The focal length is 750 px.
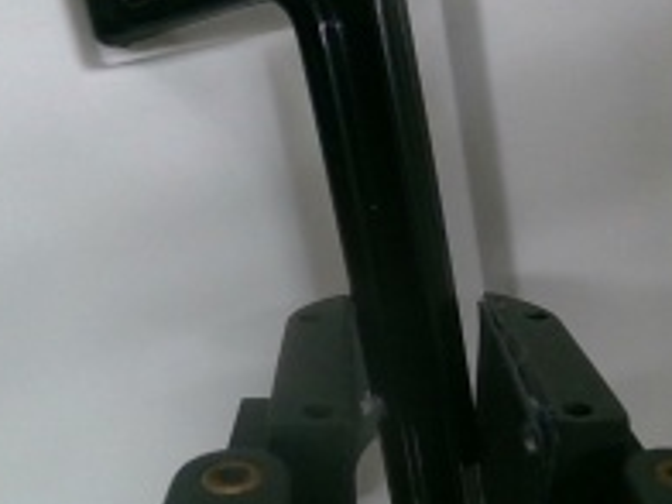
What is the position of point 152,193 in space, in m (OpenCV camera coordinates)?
(-0.035, -0.011, 0.143)

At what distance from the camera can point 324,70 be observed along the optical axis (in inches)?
3.33

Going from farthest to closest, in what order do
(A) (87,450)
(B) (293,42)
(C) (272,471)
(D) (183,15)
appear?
1. (A) (87,450)
2. (B) (293,42)
3. (D) (183,15)
4. (C) (272,471)

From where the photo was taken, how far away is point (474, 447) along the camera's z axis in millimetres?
93

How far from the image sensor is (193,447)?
155mm

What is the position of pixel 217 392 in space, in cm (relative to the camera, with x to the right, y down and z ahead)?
(-2.4, 2.9, 15.1)

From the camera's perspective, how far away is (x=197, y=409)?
0.153 meters

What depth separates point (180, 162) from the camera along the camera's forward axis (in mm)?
141

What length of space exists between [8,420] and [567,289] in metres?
0.118

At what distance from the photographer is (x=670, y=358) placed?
150 mm

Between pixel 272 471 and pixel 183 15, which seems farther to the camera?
pixel 183 15

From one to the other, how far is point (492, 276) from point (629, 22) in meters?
0.052

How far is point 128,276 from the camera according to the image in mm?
146

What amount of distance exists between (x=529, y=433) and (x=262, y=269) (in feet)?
0.258

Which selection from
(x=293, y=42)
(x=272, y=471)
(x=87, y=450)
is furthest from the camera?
(x=87, y=450)

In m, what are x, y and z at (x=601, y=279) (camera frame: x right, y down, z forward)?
(0.053, 0.006, 0.147)

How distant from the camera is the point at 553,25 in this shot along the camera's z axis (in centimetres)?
13.6

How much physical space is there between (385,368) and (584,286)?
73 millimetres

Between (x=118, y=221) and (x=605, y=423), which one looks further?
(x=118, y=221)

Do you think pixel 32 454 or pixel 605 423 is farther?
pixel 32 454

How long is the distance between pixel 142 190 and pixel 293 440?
80 millimetres

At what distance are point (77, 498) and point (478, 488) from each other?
10.1 centimetres

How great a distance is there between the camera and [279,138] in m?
0.141
